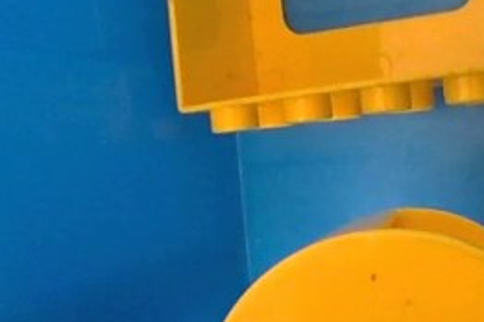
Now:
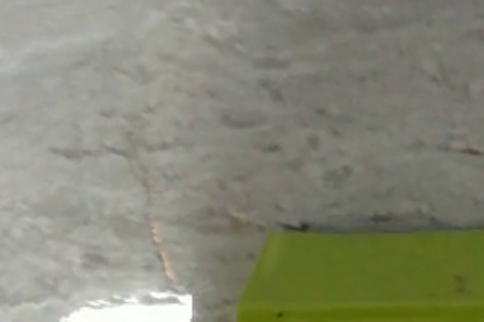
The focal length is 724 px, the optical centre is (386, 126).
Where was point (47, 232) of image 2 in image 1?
out of view
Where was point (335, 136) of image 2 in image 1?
out of view
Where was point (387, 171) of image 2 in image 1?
out of view
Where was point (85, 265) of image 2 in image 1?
out of view
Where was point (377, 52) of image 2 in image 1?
out of view
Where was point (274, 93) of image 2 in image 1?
out of view
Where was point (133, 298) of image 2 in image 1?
out of view
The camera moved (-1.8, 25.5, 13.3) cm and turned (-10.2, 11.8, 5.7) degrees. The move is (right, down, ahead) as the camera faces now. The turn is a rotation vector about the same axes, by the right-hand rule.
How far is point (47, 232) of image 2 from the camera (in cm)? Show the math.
Same point in image 1: out of view, so can't triangulate
Depth ≈ 9.4 cm
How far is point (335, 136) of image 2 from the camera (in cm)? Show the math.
Same point in image 1: out of view, so can't triangulate
Depth ≈ 8.9 cm
